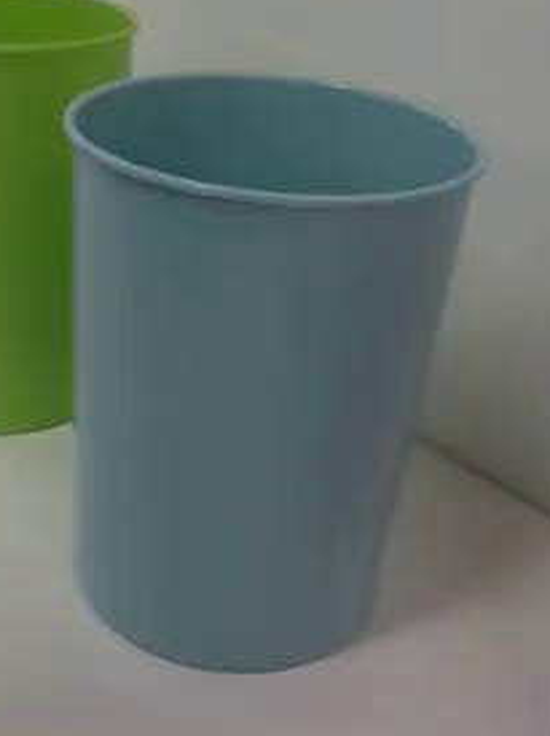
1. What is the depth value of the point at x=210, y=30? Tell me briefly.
About 67.9 cm from the camera.
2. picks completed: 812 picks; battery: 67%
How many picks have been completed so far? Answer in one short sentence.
812 picks have been completed so far.
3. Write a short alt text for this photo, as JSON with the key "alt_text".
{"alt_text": "A blue-grey round bin on a pale surface, with a bright green one partly in view behind it"}
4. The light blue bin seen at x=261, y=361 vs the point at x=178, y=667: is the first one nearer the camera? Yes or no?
yes
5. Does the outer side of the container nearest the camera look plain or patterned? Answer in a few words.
Plain and smooth
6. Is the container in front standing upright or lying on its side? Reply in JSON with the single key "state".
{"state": "upright"}
